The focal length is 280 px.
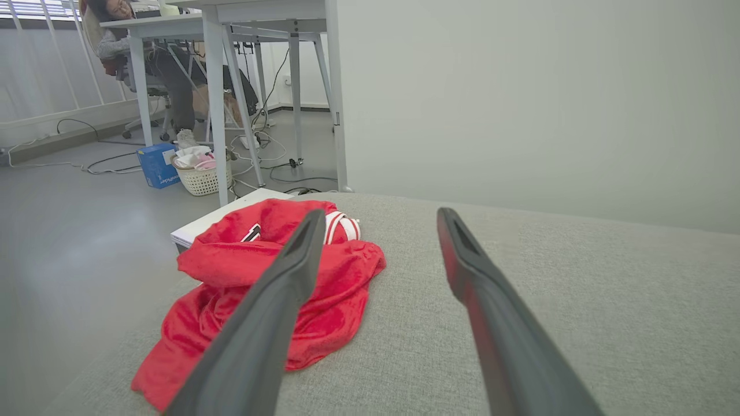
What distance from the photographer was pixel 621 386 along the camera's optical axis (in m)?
0.202

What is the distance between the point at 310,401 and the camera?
0.209 meters

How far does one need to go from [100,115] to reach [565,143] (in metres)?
3.240

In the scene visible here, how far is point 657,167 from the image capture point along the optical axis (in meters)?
0.543

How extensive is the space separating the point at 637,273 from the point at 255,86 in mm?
2828

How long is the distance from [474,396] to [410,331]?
0.226 ft

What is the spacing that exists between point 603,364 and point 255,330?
0.928ft

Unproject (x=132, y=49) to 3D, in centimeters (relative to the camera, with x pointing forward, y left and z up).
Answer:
(126.5, 111.3, 69.6)

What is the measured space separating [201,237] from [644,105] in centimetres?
74.0

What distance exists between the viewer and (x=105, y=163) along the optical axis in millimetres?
1816

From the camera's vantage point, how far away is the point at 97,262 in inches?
36.87

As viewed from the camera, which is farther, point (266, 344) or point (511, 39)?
point (511, 39)

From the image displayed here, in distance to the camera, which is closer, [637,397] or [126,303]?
[637,397]

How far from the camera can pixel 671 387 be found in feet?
0.645

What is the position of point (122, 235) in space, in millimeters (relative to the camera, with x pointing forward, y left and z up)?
(1079, 978, -145)

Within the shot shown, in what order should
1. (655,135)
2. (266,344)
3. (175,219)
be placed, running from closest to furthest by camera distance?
(266,344)
(655,135)
(175,219)

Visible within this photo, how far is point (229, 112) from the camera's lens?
8.338ft

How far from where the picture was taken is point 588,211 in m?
0.622

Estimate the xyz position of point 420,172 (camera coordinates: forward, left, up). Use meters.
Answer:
(0.719, -0.128, 0.067)

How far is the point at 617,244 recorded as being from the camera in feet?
1.173

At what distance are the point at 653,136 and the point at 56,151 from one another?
3321 millimetres

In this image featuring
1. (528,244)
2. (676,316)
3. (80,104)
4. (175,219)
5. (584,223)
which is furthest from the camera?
(80,104)

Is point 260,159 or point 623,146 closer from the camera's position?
point 623,146
